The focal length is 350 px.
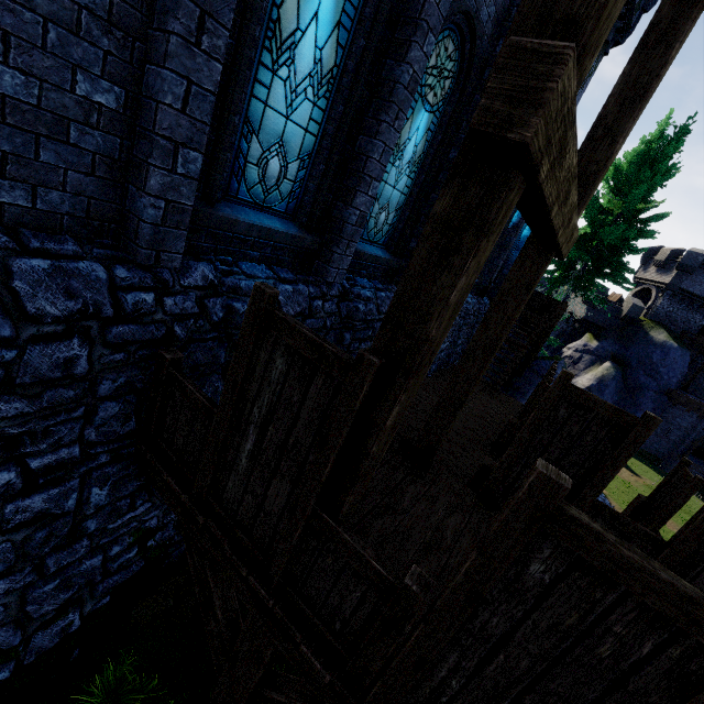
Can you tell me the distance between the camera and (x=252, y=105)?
12.8 feet

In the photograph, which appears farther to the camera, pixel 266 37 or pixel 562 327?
pixel 562 327

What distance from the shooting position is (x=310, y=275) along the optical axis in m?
5.96

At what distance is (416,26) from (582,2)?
4.28 metres

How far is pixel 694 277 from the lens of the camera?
3238 centimetres

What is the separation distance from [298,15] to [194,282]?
10.2ft

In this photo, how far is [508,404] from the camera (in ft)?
43.2

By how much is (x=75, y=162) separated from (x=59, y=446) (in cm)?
248

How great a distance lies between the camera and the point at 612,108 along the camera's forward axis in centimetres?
368

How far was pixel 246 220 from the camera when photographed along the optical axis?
14.3 feet

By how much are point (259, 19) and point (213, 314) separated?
2985 millimetres

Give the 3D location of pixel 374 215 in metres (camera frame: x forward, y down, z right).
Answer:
(6.78, -2.64, 0.43)

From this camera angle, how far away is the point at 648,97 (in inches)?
139

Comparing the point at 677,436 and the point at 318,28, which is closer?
the point at 318,28

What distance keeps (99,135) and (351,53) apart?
3.29 m

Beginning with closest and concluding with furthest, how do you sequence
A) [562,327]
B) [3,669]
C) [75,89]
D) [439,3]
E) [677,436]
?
1. [75,89]
2. [3,669]
3. [439,3]
4. [677,436]
5. [562,327]

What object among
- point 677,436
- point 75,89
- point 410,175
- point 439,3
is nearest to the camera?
point 75,89

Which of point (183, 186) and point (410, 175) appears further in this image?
point (410, 175)

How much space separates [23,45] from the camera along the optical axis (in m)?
2.43

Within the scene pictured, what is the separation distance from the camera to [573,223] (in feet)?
11.7

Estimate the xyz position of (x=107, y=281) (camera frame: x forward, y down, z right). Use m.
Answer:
(3.15, -0.64, -2.19)

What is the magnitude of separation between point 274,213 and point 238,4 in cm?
209

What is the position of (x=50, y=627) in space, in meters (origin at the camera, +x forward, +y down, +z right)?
(3.63, 2.84, -3.11)
